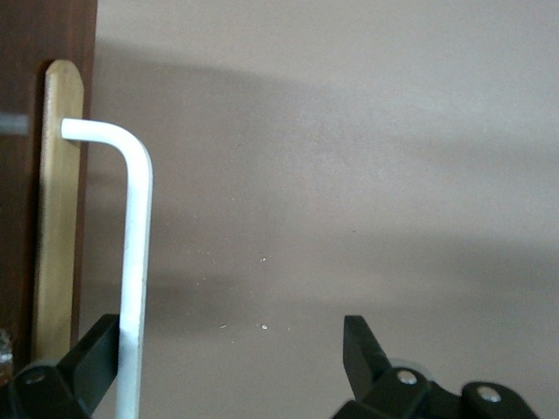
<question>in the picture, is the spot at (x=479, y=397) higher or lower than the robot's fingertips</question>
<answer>In the picture, the spot at (x=479, y=397) appears lower than the robot's fingertips.</answer>
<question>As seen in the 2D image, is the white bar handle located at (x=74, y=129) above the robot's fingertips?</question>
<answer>Yes.</answer>
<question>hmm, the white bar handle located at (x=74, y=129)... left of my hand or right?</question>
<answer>Should be left.</answer>
